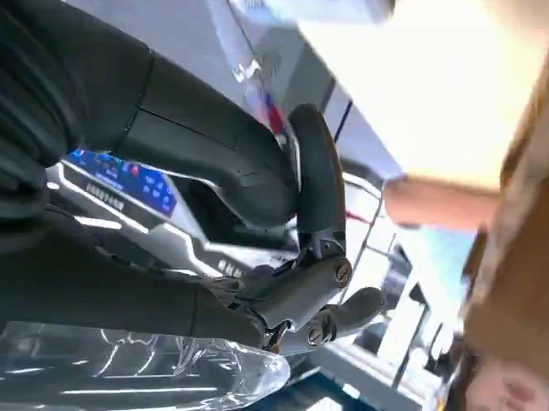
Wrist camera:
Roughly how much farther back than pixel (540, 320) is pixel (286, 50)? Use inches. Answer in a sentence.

With pixel (540, 320) set to zero depth, pixel (286, 50) sits at 38.9 inches.

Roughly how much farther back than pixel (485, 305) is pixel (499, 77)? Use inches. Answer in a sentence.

With pixel (485, 305) set to zero depth, pixel (499, 77) sits at 3.4 inches.

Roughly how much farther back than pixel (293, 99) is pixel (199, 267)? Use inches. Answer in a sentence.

With pixel (293, 99) set to zero depth, pixel (199, 267) sits at 146.9 inches.

